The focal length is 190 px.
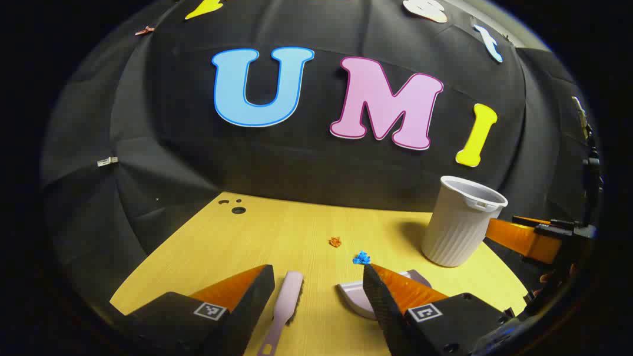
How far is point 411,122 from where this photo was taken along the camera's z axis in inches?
20.13

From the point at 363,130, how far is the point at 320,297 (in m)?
0.509

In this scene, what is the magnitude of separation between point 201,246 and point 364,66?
73.4 centimetres

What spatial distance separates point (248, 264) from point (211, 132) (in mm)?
505

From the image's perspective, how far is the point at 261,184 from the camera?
670 millimetres

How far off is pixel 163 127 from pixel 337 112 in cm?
68.7

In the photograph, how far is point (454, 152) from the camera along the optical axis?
20.75 inches

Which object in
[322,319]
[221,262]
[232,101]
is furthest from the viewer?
[232,101]

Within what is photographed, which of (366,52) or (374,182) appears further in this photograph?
(374,182)

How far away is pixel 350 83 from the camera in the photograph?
47.4 centimetres

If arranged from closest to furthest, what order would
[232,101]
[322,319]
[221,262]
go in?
1. [322,319]
2. [221,262]
3. [232,101]

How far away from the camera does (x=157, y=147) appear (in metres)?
0.592

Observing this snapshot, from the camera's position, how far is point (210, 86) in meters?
0.489

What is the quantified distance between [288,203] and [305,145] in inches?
10.20

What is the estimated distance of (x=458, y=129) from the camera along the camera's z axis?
491mm

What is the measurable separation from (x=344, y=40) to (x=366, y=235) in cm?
68.0

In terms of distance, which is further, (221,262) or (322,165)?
(322,165)

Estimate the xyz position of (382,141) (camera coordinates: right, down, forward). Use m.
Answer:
(0.206, -0.129, 0.554)

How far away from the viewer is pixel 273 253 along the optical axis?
429 mm

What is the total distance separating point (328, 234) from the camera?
1.725ft

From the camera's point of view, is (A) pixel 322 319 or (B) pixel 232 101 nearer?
(A) pixel 322 319

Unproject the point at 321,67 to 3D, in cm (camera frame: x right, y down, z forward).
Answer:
(1.5, -36.7, 46.4)

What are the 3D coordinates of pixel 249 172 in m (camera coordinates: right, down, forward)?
(-0.244, -0.024, 0.652)
